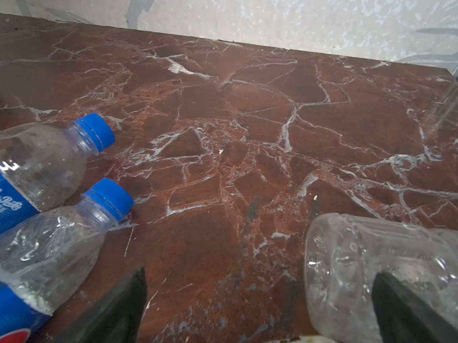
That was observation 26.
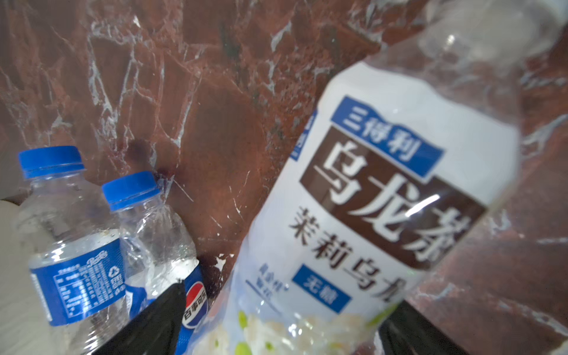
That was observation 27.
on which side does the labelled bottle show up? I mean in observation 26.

left

